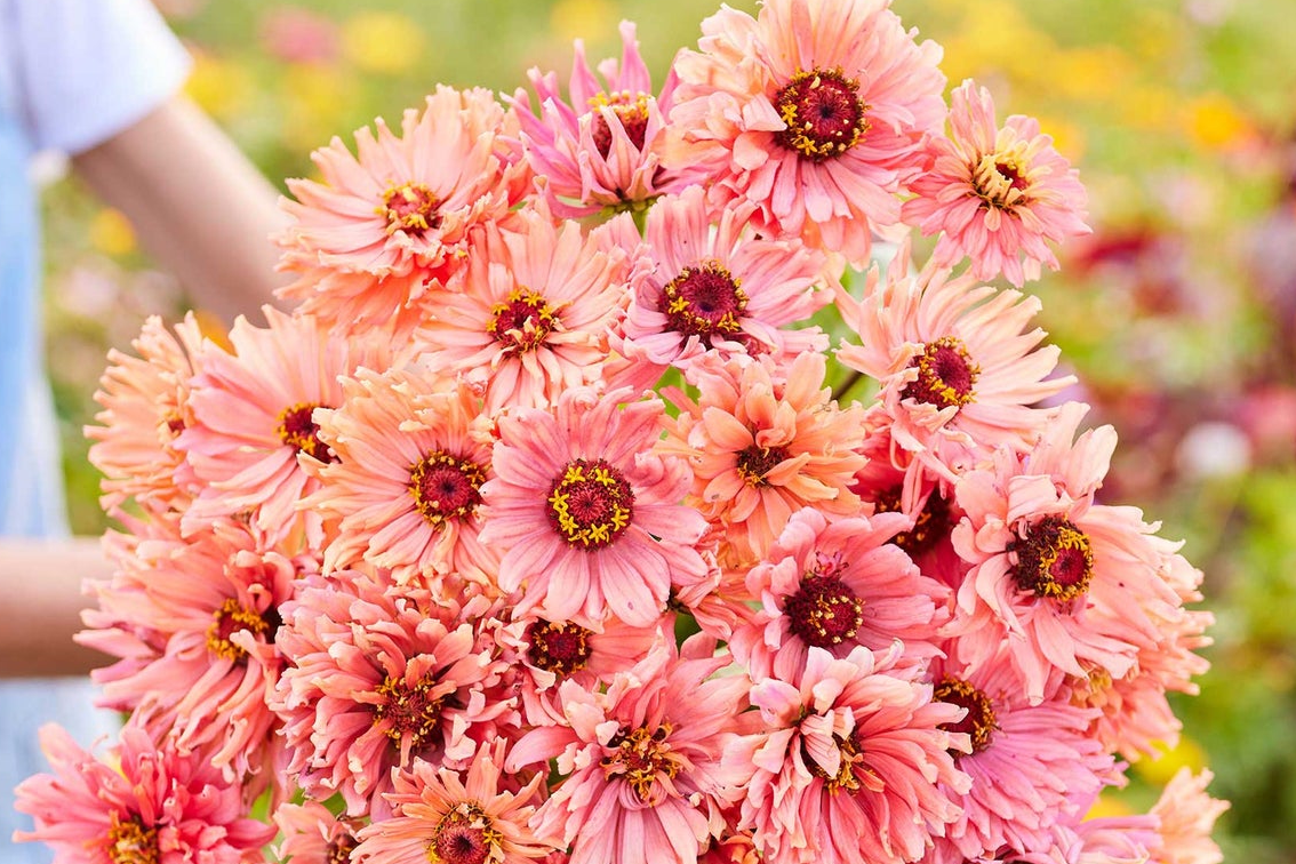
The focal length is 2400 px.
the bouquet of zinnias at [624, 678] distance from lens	59.5 centimeters.
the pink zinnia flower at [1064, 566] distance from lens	61.7 centimeters.
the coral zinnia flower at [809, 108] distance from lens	63.8 centimeters.
